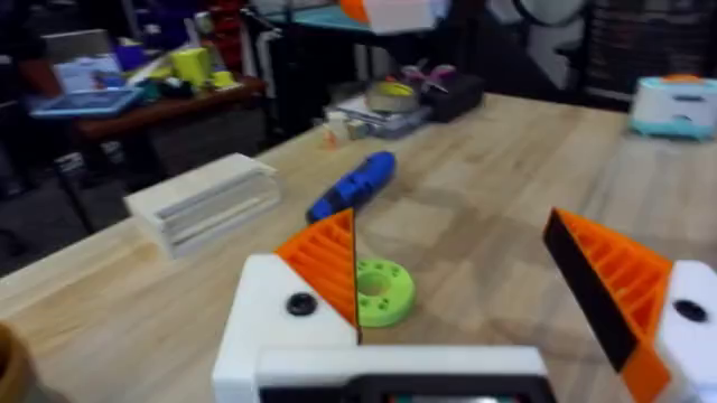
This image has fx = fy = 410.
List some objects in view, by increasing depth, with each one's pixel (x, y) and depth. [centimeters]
green ring: [385, 290], 44.3 cm
white wooden box: [180, 214], 52.8 cm
blue screwdriver: [354, 189], 57.6 cm
white toaster: [678, 105], 68.9 cm
tape roll: [382, 96], 81.0 cm
black case: [465, 92], 86.2 cm
yellow box: [193, 65], 155.2 cm
yellow box: [224, 78], 159.4 cm

